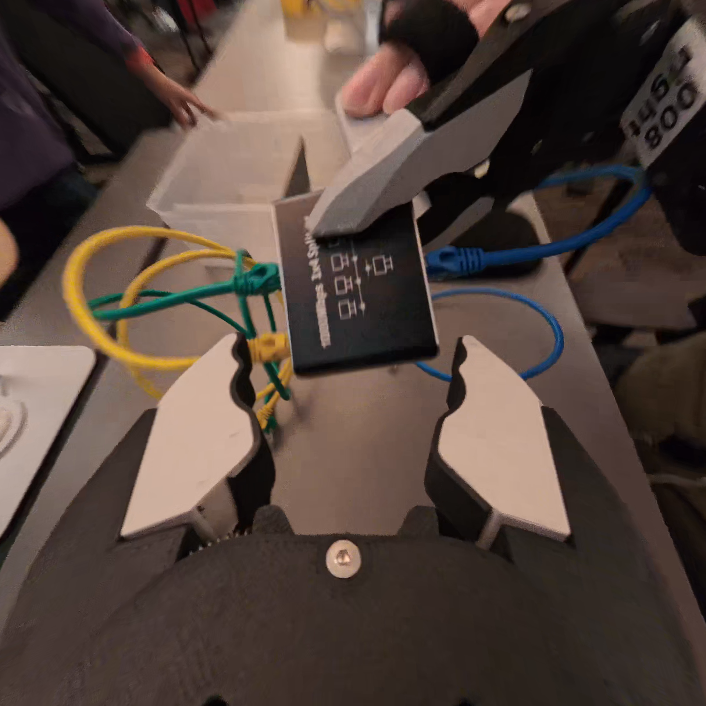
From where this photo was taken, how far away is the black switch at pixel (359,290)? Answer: 0.125 m
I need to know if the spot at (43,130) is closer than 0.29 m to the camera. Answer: no
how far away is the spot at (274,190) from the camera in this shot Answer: 0.516 m
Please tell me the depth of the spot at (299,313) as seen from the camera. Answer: 0.128 m
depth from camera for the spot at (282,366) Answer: 0.339 m
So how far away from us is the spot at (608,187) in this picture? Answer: 1.526 m
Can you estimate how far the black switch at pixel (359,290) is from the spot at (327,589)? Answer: 0.101 m
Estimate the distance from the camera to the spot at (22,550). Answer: 0.269 m
